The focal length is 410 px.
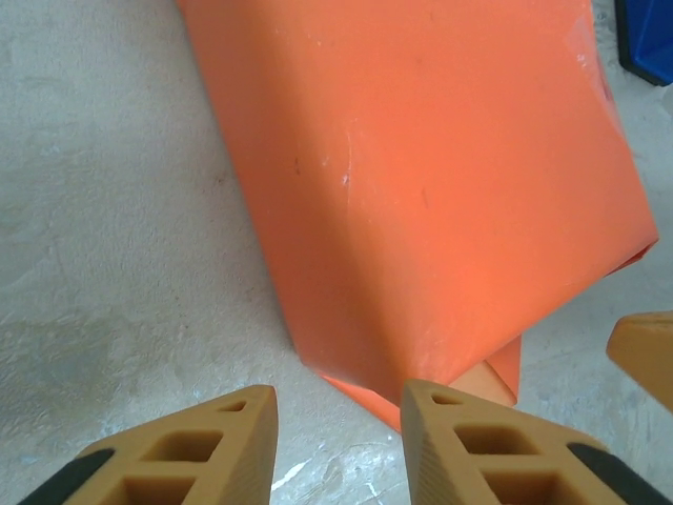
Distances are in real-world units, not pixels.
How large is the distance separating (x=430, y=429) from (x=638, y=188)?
156mm

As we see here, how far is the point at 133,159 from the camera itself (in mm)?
150

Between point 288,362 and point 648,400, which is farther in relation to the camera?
point 648,400

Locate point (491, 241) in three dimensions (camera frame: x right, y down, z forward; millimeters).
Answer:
(48, -3, 123)

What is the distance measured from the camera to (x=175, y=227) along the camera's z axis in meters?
0.153

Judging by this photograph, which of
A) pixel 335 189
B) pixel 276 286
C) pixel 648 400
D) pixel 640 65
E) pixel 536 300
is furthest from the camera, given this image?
pixel 640 65

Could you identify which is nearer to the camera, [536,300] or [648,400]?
[536,300]

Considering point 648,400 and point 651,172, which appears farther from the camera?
point 651,172

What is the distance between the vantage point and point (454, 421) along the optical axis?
0.071m

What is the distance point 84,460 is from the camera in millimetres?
61

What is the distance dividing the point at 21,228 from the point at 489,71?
160mm

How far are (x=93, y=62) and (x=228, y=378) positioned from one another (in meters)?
0.127

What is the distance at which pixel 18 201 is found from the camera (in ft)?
0.434

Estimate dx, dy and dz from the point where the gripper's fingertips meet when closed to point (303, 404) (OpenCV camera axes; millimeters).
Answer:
(-13, 29, 73)

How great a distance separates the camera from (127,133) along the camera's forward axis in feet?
0.493

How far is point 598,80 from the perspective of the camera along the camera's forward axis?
0.161m

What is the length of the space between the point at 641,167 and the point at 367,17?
0.310m

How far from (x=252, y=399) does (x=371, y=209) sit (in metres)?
0.054

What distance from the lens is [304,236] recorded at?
12.5 centimetres

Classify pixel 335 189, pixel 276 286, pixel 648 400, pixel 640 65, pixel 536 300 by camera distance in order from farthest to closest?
pixel 640 65, pixel 648 400, pixel 276 286, pixel 536 300, pixel 335 189

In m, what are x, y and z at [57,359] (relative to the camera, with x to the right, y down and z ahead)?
(-0.089, 0.035, 0.131)

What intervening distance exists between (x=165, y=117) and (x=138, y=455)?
0.130 m

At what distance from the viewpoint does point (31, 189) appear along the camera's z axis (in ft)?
0.441

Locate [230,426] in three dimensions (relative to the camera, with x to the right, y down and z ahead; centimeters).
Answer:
(-1.8, 3.1, 7.1)

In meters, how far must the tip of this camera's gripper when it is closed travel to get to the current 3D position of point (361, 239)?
0.040

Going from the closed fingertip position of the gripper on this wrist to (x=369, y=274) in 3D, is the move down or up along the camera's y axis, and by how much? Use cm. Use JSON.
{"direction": "up", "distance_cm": 2.8}

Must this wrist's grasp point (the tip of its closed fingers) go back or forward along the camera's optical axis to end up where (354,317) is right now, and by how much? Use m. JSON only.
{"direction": "forward", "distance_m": 0.019}
